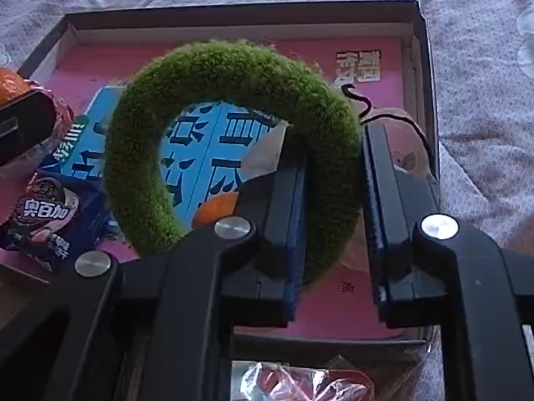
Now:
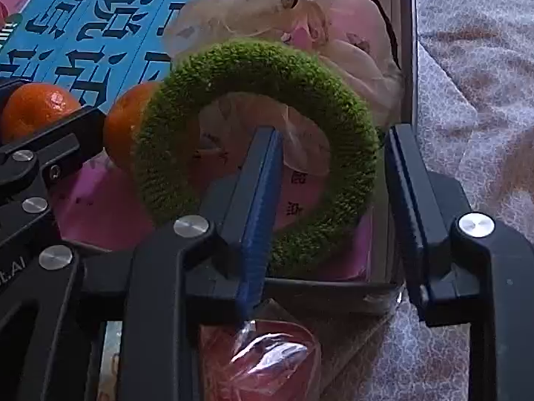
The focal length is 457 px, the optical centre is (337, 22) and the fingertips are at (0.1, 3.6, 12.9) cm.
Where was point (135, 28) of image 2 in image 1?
[199, 136]
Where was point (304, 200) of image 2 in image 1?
[356, 282]
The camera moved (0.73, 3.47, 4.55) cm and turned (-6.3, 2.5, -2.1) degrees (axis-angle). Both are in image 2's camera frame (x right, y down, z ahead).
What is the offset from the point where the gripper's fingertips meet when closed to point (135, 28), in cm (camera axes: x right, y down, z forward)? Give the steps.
Match in image 1: (199, 136)
Lens distortion: too large to triangulate
Depth ≈ 22.6 cm
Right of the camera ≈ -10.7 cm
Down from the camera ≈ 0.3 cm
Offset = (right, down, depth) - fingertips = (-10.7, 0.3, 22.6) - (0.1, 3.6, 12.9) = (-10.8, -3.3, 9.7) cm
If I closed now, would that point be between the fingertips? no
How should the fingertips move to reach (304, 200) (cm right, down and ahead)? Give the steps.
Match in image 1: (356, 282)
Lens distortion: too large to triangulate
Depth ≈ 15.1 cm
Right of the camera ≈ -1.2 cm
Down from the camera ≈ 6.2 cm
Offset = (right, down, depth) - fingertips = (-1.2, 6.2, 15.1) - (0.1, 3.6, 12.9) = (-1.3, 2.6, 2.2) cm
If I closed now, would that point be between the fingertips? no
